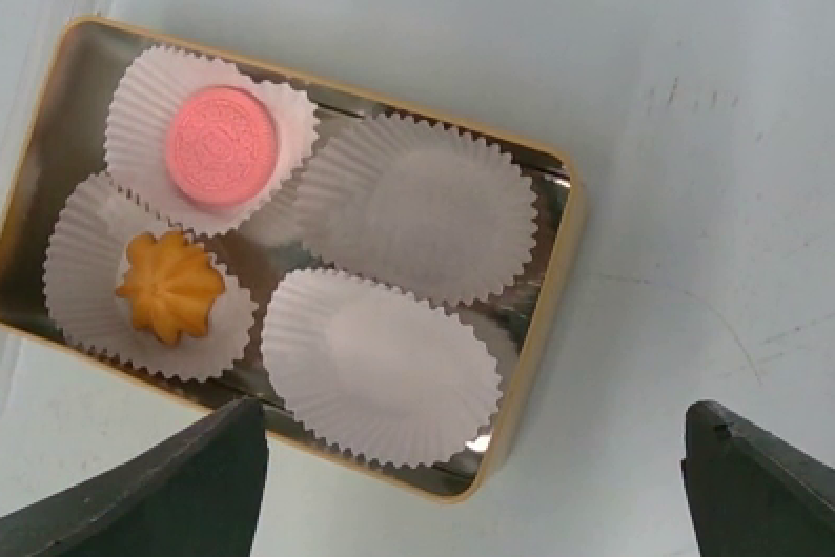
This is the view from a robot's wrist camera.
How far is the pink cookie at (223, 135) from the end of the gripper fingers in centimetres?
about 18.9 cm
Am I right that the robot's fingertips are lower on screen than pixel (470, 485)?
no
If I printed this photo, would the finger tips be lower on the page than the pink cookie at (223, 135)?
yes
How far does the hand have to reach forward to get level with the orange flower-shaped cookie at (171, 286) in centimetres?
about 12.3 cm
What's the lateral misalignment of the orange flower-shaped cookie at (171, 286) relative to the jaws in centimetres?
left: 11.3 cm
